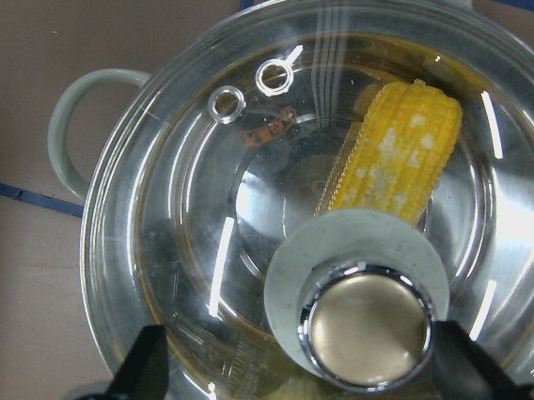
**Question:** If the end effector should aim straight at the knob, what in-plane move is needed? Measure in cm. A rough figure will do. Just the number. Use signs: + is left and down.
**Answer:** -2, -1

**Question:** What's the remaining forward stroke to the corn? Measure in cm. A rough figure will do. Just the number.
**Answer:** 8

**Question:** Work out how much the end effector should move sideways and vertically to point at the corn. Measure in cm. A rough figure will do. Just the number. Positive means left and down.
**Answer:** -6, -6

